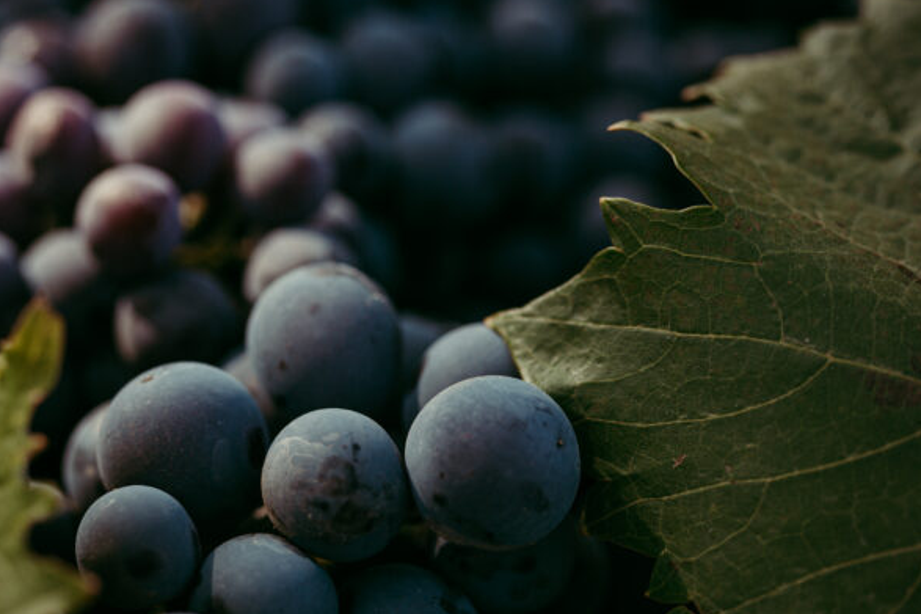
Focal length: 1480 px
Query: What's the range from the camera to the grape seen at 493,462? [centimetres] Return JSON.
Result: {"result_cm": 12.4}
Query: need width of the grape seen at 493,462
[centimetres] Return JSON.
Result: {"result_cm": 1.5}
